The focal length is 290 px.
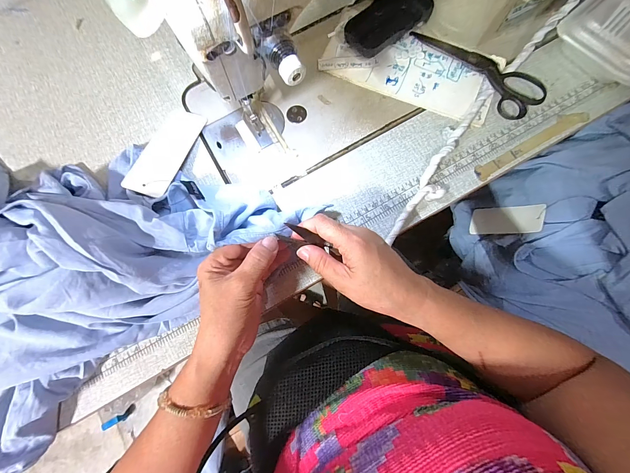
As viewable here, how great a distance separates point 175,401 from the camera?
0.233 metres

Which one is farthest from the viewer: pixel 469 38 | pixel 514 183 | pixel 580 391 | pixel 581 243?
pixel 514 183

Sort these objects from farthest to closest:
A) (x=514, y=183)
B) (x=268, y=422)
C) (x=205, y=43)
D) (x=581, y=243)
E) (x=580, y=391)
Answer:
1. (x=514, y=183)
2. (x=581, y=243)
3. (x=268, y=422)
4. (x=580, y=391)
5. (x=205, y=43)

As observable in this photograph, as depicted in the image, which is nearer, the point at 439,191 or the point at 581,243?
the point at 439,191

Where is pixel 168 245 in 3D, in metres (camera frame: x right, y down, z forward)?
(-0.146, 0.009, 0.286)

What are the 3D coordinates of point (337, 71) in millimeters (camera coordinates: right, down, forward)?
(29, -208, 363)

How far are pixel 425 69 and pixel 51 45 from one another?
0.493 metres

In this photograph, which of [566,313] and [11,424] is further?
[566,313]

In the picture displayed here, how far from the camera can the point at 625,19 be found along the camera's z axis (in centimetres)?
30.6

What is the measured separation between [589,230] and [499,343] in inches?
10.86

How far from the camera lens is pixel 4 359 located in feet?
0.932

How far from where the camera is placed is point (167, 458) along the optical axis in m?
0.227

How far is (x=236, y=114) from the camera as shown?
358 millimetres

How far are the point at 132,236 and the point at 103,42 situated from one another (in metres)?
0.297

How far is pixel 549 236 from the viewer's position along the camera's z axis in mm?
437

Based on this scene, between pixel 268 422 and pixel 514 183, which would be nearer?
pixel 268 422

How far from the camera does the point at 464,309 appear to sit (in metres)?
0.262

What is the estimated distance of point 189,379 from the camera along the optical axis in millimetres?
235

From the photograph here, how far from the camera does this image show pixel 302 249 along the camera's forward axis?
0.890 feet

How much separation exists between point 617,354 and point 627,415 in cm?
29.8

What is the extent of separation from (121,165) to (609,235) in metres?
0.626

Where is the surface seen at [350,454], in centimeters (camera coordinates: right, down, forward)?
(3.1, 19.0, 25.2)

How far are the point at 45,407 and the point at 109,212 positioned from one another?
0.189m
